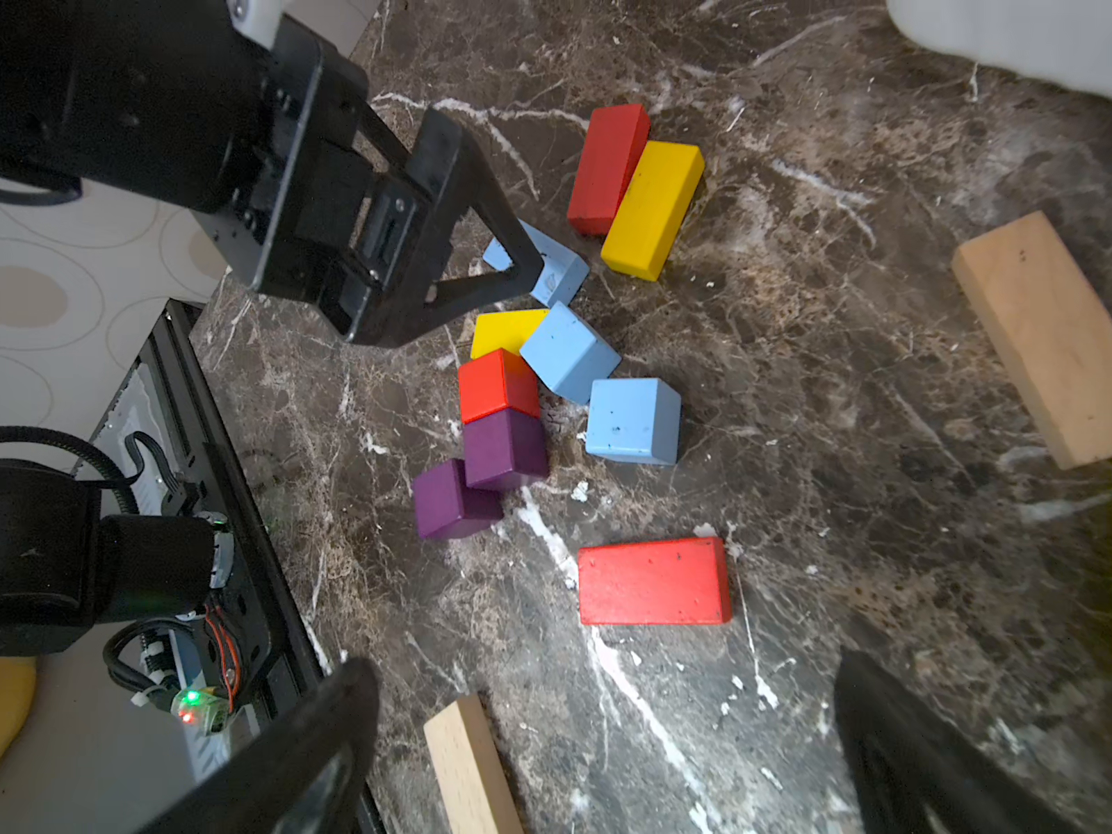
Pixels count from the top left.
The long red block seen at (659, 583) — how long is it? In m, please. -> 0.062 m
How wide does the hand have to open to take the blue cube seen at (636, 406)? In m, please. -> 0.038 m
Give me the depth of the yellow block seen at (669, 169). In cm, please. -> 22.2 cm
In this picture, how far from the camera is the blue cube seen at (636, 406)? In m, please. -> 0.187 m
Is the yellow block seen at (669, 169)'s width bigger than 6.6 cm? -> nope
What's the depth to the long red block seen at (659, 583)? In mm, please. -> 184 mm
